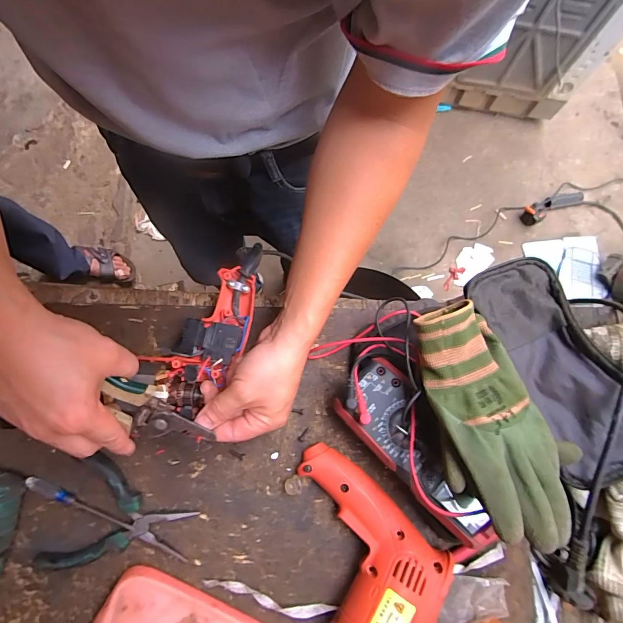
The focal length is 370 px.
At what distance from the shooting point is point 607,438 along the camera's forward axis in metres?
0.355

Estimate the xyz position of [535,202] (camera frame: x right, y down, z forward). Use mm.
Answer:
(798, -387, 1323)

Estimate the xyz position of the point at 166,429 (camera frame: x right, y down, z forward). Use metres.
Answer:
(-0.132, 0.107, 0.338)

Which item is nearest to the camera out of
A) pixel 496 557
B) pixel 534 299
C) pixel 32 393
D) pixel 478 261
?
pixel 32 393

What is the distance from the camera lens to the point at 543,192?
1370mm

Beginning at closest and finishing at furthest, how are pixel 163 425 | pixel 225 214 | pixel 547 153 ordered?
pixel 163 425 < pixel 225 214 < pixel 547 153

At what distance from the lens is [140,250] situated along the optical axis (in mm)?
1337

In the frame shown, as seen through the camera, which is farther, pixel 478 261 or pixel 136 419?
pixel 478 261

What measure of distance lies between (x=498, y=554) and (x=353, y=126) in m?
0.431

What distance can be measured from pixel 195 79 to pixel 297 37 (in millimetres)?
91

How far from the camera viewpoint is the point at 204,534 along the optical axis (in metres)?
0.385

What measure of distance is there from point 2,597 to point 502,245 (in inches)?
58.43

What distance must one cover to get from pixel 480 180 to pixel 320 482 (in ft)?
4.564

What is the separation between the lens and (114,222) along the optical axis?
1.289 m

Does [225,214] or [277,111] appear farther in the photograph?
[225,214]

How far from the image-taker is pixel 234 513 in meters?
0.390

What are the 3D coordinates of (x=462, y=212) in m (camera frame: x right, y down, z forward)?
(0.557, -0.363, 1.368)

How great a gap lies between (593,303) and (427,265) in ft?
2.847

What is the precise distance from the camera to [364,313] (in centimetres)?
44.2

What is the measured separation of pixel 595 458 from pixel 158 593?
17.28 inches

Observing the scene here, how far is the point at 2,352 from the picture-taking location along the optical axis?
24.5 centimetres

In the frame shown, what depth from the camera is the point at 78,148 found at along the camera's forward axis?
1.345 meters

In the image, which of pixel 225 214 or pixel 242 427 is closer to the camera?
pixel 242 427
